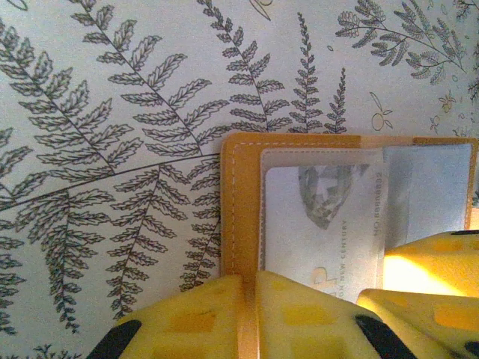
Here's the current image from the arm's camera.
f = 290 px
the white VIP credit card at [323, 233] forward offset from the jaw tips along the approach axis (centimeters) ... 1.9
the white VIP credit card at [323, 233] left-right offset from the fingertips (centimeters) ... right: 2.8
